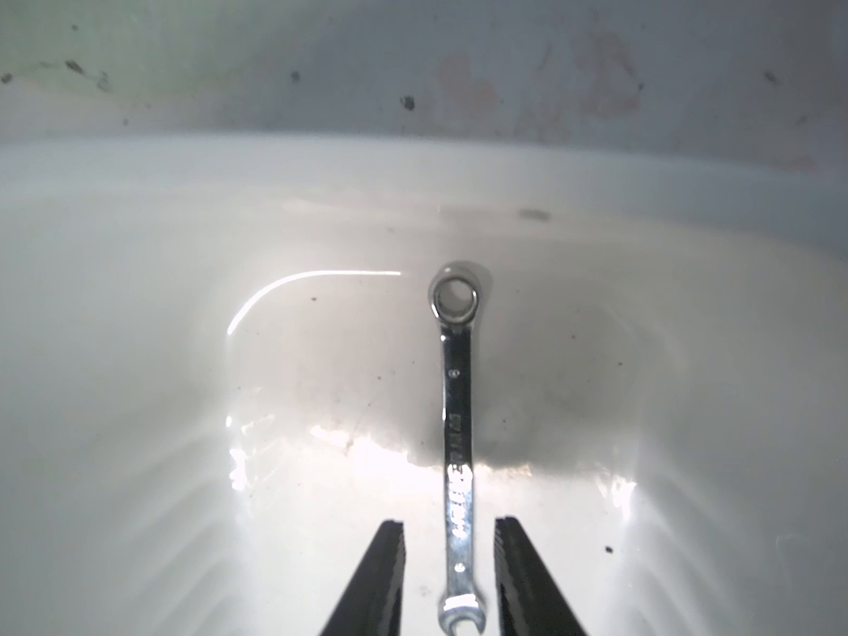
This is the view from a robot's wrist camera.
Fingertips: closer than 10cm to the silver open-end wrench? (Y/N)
Y.

